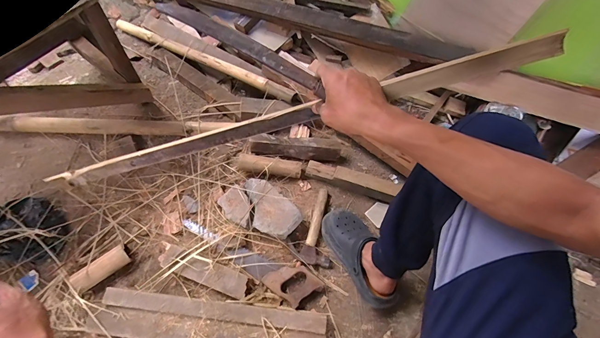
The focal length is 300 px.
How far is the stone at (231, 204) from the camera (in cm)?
81.1
